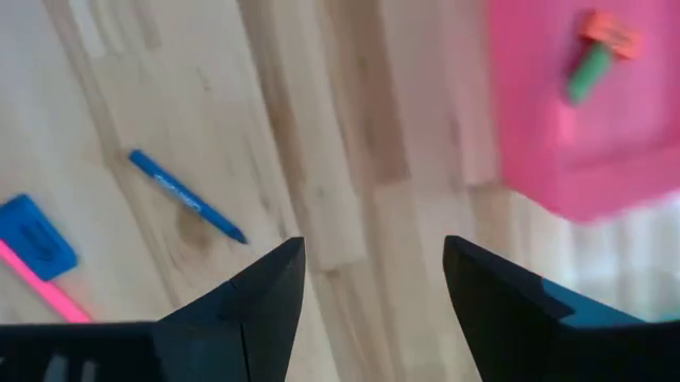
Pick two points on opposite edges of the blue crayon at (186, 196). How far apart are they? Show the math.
True span ≈ 8.9 cm
Edge pixels: (130, 152), (246, 243)
Apparent span = √((246 - 130)² + (243 - 152)²) = 147 px
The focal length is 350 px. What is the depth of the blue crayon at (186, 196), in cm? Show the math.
Distance = focal length × true span / apparent span = 350 × 8.9 / 147 = 21.2 cm
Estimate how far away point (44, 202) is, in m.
0.200
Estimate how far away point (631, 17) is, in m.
0.269
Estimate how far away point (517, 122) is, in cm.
26.4
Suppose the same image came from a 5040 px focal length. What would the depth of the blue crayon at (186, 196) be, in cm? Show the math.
Distance = focal length × true span / apparent span = 5040 × 8.9 / 147 = 305.1 cm
